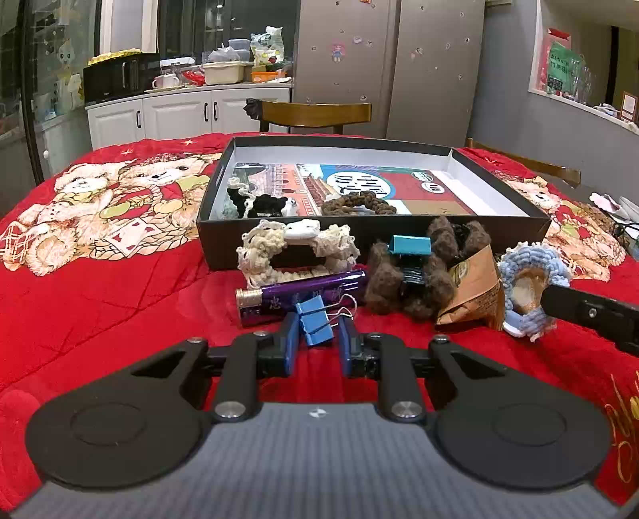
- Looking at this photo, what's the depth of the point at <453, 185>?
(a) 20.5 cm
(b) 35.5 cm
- b
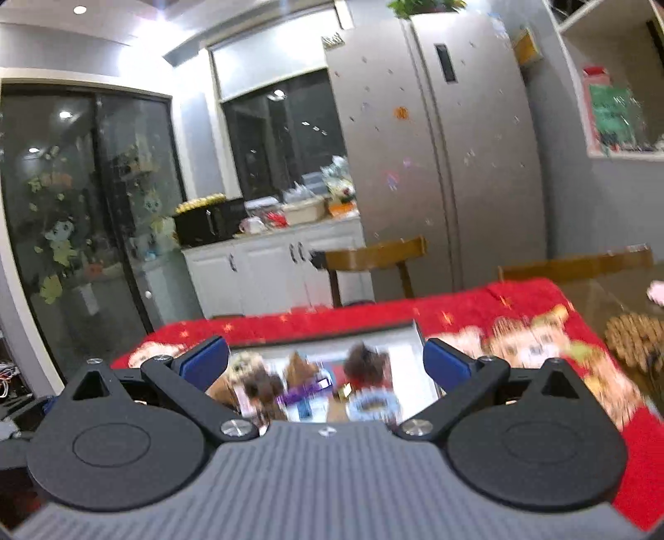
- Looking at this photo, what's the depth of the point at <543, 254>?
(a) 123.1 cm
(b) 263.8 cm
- a
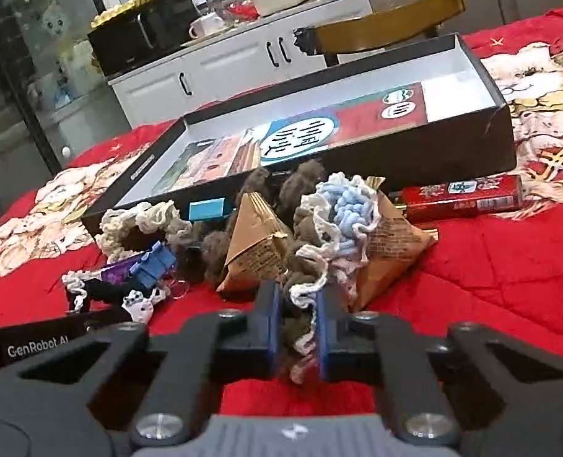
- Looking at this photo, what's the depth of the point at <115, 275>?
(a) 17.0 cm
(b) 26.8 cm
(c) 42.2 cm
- b
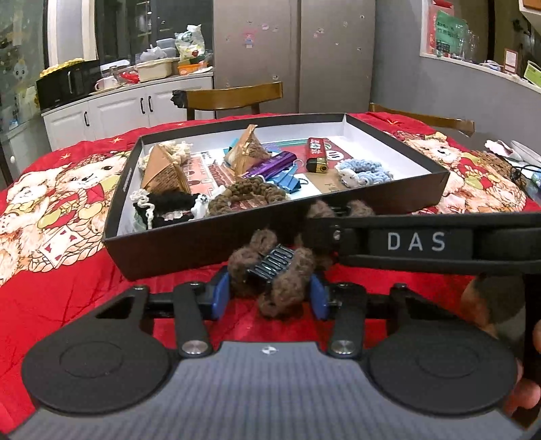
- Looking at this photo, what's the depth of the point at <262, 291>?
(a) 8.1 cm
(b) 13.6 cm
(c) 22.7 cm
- b
